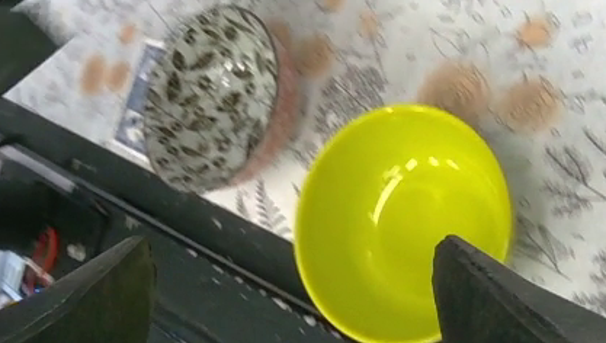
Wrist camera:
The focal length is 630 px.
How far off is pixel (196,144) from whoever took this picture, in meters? 0.424m
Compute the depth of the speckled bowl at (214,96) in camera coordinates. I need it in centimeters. 43.2cm
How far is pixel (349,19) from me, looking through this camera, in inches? 15.5in
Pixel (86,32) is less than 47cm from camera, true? no
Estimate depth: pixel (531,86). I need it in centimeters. 31.4cm
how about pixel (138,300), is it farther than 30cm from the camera no
